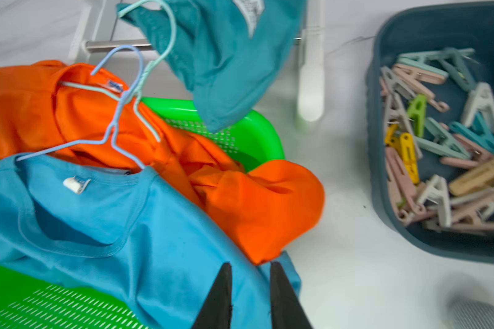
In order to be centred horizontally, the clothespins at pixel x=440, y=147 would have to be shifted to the left.
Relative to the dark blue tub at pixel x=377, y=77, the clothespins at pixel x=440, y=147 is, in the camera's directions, 3.4 inches to the right, 2.8 inches down and 0.7 inches forward.
